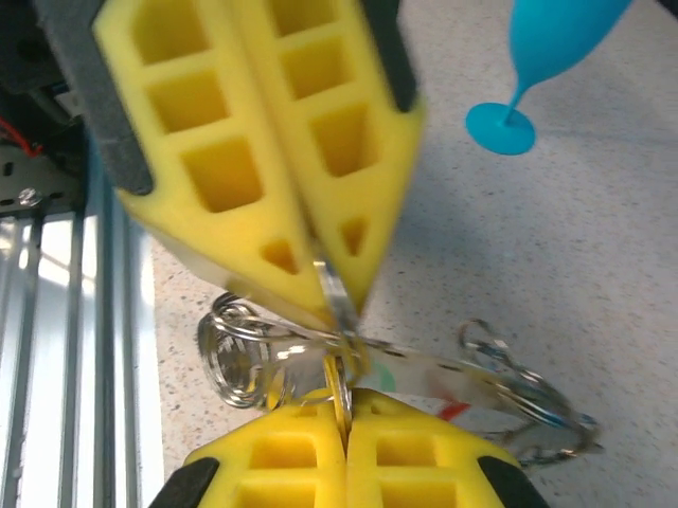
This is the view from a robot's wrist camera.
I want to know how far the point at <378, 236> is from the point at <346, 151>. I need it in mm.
17mm
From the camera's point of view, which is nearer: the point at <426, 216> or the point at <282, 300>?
the point at <282, 300>
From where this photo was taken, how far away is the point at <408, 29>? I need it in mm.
502mm
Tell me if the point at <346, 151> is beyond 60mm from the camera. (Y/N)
Y
